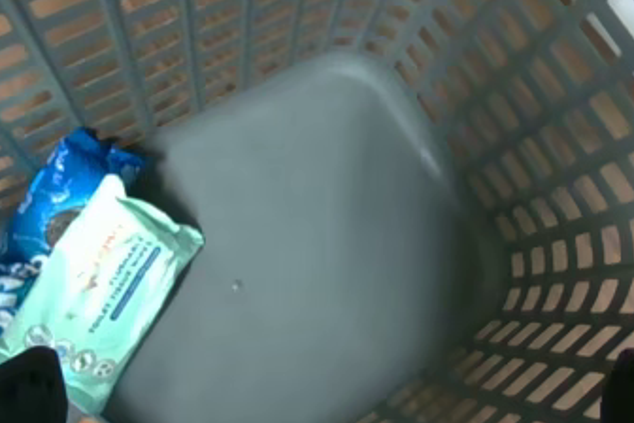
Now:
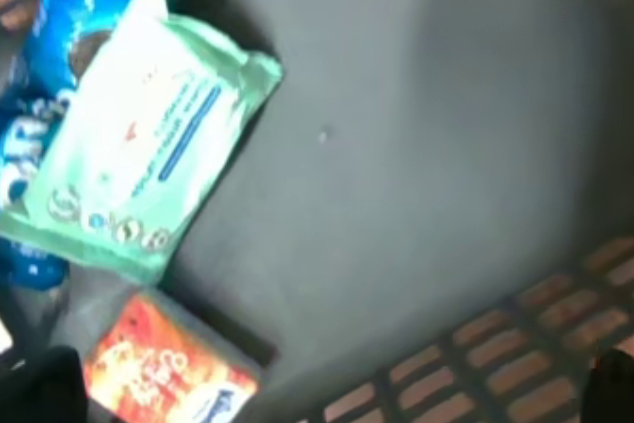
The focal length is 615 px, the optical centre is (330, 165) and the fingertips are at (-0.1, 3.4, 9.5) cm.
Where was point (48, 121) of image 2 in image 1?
[23, 278]
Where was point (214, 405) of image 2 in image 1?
out of view
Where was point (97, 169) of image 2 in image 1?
[64, 310]
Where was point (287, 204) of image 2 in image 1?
[208, 340]
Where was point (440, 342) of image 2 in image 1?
out of view
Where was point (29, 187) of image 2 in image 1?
[6, 329]
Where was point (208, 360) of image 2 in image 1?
out of view
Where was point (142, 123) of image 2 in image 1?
[101, 275]
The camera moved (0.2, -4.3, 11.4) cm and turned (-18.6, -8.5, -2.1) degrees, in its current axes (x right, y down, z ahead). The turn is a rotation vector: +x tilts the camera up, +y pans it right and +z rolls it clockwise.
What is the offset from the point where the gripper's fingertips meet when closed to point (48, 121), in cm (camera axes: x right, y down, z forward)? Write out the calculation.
Match in image 1: (23, 278)
Lens distortion: small
With the camera's turn undone = (23, 278) rotated by (18.6, 8.5, 2.1) degrees = (131, 66)
Disparity in x = 131 − 48 = 83 px
Pixels from centre = 131 − 330 = -199 px
Depth = (focal length × move right − pixels from centre × move ahead) ÷ disparity = (615 × 0.2 − (-199) × 11.4) ÷ 83 = (123 − (-2268.6)) ÷ 83 = 2391.6 ÷ 83 = 28.8 cm
Right of the camera = (x − centre x) × depth ÷ focal length = (48 − 330) × 28.8 ÷ 615 = -13.2 cm
Down from the camera = (y − centre y) × depth ÷ focal length = (121 − 165) × 28.8 ÷ 615 = -2.1 cm
Offset = (right, down, depth) − fingertips = (-13.2, -2.1, 28.8) − (-0.1, 3.4, 9.5) = (-13.1, -5.5, 19.3) cm
Between the fingers? no
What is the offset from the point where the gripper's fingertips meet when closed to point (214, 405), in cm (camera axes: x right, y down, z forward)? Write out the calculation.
Match in image 1: out of view, so can't triangulate
Depth ≈ 29.0 cm
Right of the camera = (x − centre x) × depth ÷ focal length = (214 − 330) × 29.0 ÷ 615 = -5.5 cm
Down from the camera = (y − centre y) × depth ÷ focal length = (405 − 165) × 29.0 ÷ 615 = 11.3 cm
Offset = (right, down, depth) − fingertips = (-5.5, 11.3, 29.0) − (-0.1, 3.4, 9.5) = (-5.4, 7.9, 19.5) cm
Between the fingers? no
